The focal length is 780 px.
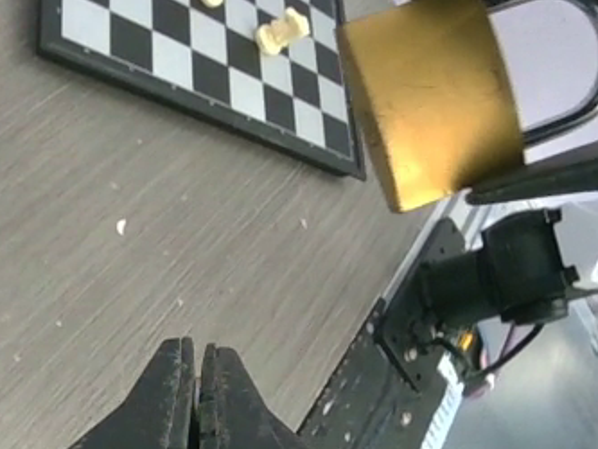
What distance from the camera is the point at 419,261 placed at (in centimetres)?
73.6

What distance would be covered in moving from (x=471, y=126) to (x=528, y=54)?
67.2 centimetres

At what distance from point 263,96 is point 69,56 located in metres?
0.177

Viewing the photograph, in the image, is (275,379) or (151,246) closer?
(151,246)

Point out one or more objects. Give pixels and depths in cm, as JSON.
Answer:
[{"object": "big gold padlock", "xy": [431, 96], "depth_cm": 26.3}]

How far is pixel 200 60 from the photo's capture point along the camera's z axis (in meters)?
0.565

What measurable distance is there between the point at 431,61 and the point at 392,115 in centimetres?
2.2

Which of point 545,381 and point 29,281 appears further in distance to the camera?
point 545,381

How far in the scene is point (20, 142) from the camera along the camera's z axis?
1.471ft

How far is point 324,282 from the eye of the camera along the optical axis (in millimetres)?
626

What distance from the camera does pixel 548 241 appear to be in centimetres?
62.9

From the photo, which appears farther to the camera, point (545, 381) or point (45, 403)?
point (545, 381)

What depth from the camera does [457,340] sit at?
736 millimetres

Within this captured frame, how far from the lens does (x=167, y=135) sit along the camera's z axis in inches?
21.44

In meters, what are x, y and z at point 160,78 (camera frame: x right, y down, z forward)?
(-0.096, -0.100, 0.529)

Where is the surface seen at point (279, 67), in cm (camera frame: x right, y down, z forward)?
(-1.8, -12.7, 63.8)

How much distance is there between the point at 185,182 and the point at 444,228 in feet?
1.075

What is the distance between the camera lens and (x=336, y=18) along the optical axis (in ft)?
2.409
